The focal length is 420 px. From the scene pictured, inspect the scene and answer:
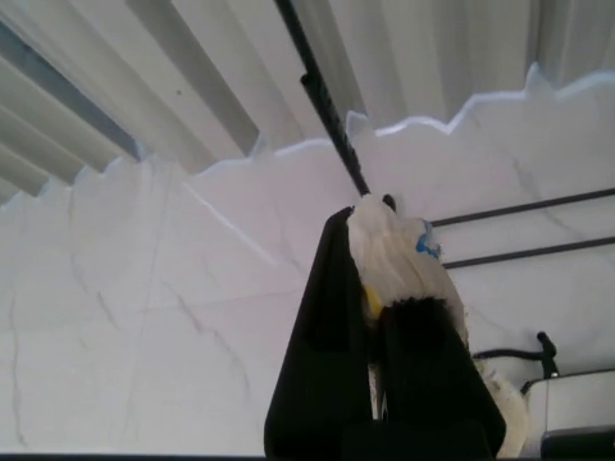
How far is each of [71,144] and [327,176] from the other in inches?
43.36

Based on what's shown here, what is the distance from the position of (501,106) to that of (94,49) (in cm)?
128.1

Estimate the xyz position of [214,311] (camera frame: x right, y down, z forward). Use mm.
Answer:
(-306, 272, 1391)

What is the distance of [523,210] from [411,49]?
57.6 centimetres

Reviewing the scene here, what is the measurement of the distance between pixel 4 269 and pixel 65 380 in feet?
2.315

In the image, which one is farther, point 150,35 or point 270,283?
point 270,283

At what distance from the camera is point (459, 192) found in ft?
4.215

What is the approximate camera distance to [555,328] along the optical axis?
102.7 cm

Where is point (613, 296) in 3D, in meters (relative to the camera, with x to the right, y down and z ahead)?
(0.777, 0.168, 1.012)

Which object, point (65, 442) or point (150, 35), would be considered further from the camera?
point (65, 442)

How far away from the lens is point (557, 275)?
3.533 feet

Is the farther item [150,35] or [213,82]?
[213,82]

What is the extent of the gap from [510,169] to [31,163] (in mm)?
1888

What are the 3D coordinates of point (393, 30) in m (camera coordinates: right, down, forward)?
(0.248, -0.572, 1.168)

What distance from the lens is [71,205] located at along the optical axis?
186.8 cm

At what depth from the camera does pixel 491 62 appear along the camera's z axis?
127.7cm

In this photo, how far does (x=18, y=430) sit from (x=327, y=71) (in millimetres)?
1602

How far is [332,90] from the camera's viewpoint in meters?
1.389

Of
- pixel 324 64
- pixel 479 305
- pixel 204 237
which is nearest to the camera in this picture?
pixel 479 305

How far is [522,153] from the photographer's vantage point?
1269mm

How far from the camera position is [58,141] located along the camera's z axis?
1.719m

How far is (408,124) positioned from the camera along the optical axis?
4.798 feet

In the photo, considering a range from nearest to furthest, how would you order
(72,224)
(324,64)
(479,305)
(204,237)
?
(479,305) → (324,64) → (204,237) → (72,224)
